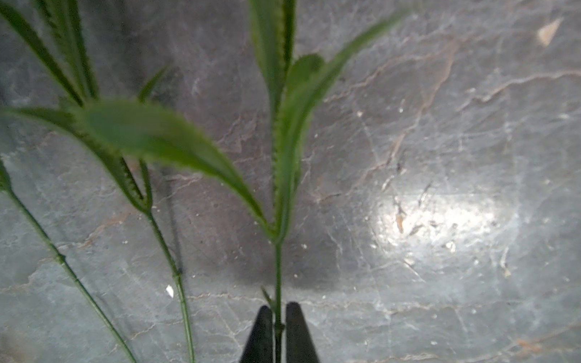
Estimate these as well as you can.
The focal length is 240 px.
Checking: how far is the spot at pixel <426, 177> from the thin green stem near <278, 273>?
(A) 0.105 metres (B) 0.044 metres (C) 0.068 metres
C

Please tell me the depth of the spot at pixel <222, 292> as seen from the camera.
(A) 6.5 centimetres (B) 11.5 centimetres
B

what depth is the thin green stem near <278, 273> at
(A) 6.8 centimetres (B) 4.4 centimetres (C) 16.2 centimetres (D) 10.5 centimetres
D

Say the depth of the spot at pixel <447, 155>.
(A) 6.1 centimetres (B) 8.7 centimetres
B

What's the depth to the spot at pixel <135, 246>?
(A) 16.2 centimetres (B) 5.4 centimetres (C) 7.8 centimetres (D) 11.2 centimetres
D

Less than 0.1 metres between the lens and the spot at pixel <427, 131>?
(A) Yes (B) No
A

